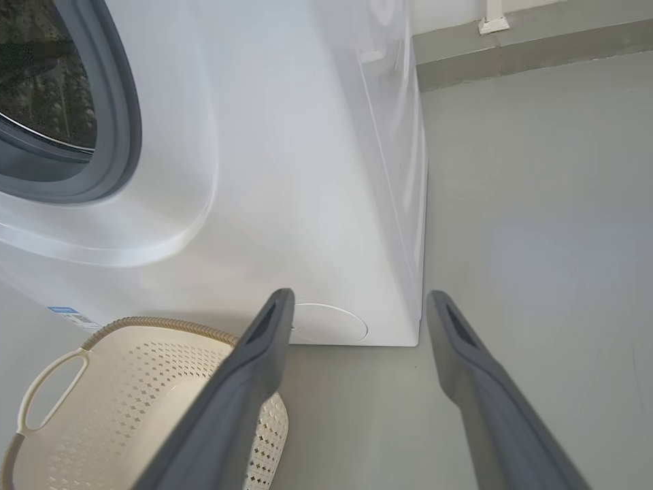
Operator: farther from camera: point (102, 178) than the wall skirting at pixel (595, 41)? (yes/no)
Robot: no
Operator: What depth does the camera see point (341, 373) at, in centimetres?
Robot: I'd estimate 43.9 centimetres.
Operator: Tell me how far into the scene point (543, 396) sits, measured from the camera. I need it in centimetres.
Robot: About 33.8 centimetres.
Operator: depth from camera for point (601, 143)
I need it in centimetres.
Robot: That's 54.5 centimetres.
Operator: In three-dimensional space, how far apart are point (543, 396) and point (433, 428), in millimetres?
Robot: Looks like 123 millimetres.
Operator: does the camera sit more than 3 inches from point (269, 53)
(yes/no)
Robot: yes
